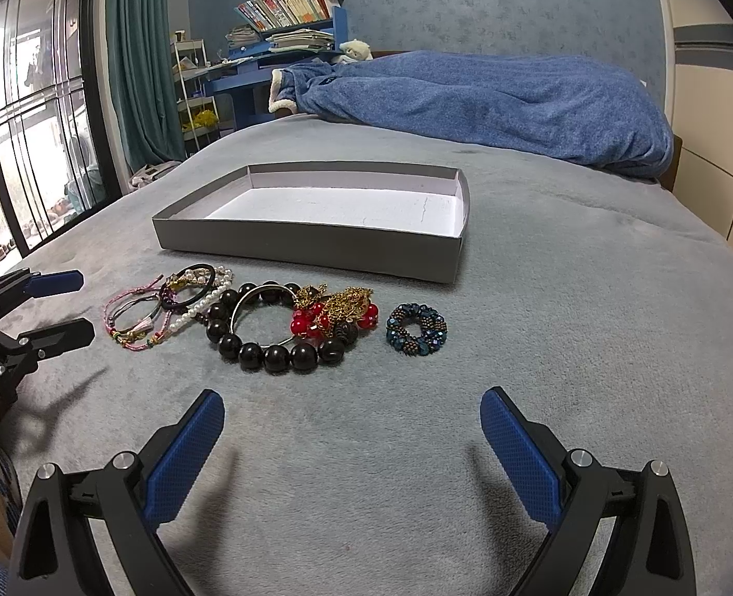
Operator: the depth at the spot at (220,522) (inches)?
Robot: ~3.7in.
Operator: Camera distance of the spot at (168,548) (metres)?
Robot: ~0.078m.
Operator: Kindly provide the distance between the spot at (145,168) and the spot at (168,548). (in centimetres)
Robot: ~214.2cm.
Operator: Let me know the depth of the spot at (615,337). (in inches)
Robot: ~6.8in.
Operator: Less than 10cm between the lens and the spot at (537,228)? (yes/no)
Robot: No.
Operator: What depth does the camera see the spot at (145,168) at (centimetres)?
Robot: ~152.2cm.
